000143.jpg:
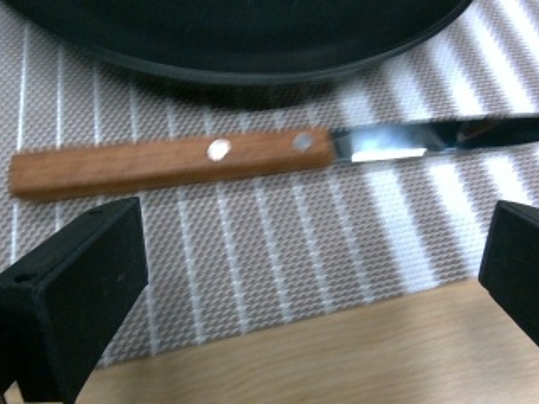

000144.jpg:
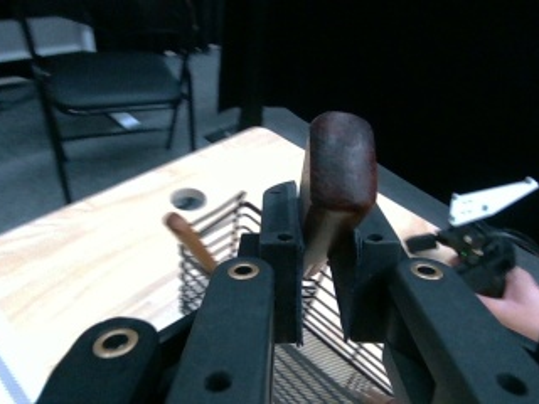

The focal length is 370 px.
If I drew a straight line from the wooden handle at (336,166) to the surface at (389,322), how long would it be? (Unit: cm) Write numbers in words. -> four centimetres
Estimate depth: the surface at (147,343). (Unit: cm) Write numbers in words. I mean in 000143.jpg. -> ten centimetres
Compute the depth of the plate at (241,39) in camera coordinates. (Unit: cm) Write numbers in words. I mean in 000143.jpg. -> fourteen centimetres
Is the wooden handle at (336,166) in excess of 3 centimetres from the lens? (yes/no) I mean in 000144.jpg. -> yes
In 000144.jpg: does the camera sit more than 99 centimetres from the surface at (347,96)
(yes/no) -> yes
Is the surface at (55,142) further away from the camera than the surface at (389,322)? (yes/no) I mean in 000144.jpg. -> yes
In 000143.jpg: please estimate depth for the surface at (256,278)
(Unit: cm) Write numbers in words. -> eleven centimetres
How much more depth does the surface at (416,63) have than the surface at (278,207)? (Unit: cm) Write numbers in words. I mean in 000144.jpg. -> one hundred five centimetres
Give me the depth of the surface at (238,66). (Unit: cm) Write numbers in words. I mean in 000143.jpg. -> twelve centimetres
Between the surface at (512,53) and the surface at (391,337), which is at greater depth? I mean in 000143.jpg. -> the surface at (512,53)
